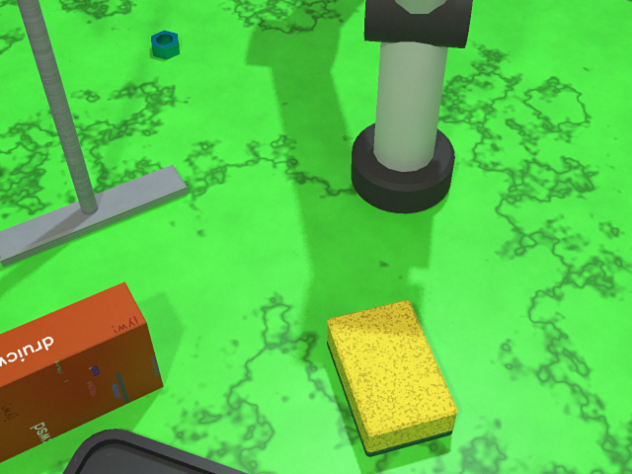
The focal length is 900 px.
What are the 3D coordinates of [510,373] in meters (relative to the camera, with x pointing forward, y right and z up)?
(0.649, 0.140, -0.099)

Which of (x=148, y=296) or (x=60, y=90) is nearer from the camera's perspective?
(x=60, y=90)

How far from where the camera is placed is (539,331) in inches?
26.45

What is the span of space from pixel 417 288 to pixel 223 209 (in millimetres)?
176

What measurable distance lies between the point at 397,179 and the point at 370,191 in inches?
1.00

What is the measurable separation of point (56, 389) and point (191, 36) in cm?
43.9

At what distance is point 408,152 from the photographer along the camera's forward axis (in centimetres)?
71.2

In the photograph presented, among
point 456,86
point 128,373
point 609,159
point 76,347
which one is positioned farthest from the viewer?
point 456,86

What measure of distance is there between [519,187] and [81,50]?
444 millimetres

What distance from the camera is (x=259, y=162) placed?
785mm

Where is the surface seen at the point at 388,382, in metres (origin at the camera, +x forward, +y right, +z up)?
(0.607, 0.049, -0.098)

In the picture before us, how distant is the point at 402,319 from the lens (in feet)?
2.10

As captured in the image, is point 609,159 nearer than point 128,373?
No

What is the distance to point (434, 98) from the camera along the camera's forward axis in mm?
676

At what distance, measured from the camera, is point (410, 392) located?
60.2cm

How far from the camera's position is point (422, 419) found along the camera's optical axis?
1.934 ft

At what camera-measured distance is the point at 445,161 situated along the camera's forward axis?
0.74m
